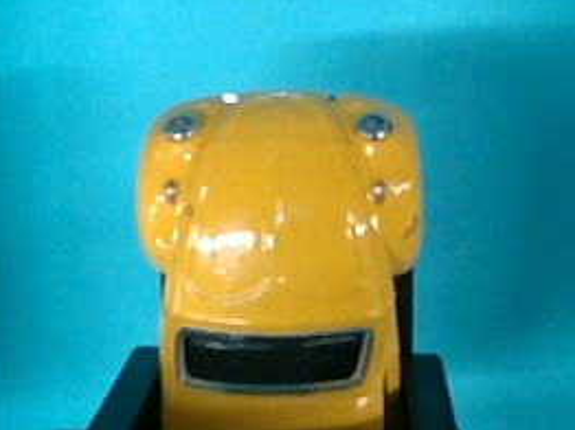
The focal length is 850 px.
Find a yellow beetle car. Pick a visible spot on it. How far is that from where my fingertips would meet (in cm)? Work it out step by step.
Where the fingertips would meet: at (285, 429), depth ≈ 16.4 cm
Yellow beetle car: at (279, 213), depth ≈ 13.0 cm
Ahead = object depth − fingertip depth = 13.0 − 16.4 = -3.4 cm
Right of the fingertips ≈ 0.1 cm
Down from the fingertips ≈ -4.6 cm
Straight-line distance = √(ahead² + right² + down²) = √((-3.4)² + 0.1² + (-4.6)²) = 5.7 cm
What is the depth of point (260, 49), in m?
0.25
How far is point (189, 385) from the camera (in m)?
0.13
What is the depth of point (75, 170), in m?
0.26
